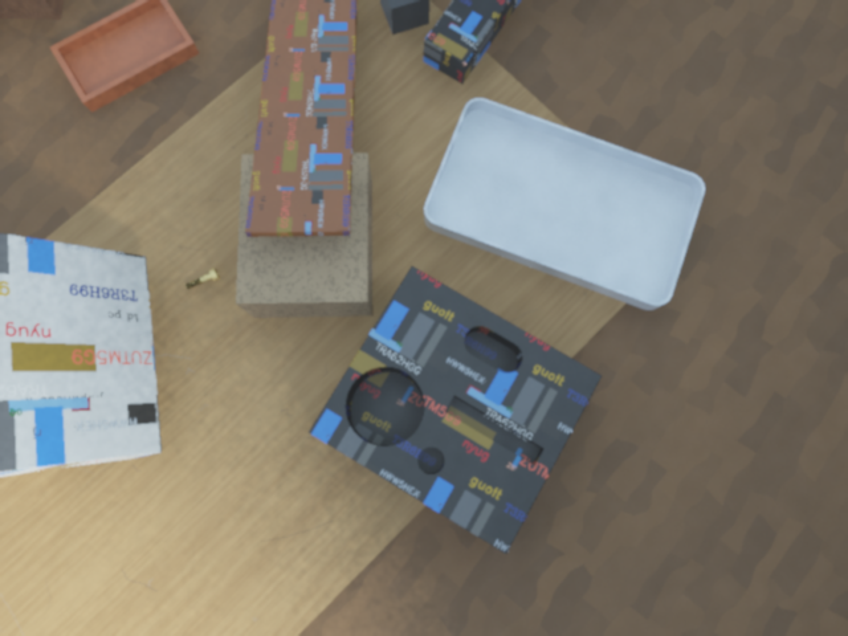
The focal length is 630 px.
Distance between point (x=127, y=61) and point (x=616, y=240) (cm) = 34.3
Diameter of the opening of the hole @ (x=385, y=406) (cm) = 4.3
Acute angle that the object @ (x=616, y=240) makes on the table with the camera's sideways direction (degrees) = 21
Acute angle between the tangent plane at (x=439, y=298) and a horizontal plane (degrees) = 0
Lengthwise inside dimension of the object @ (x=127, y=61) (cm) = 7.3
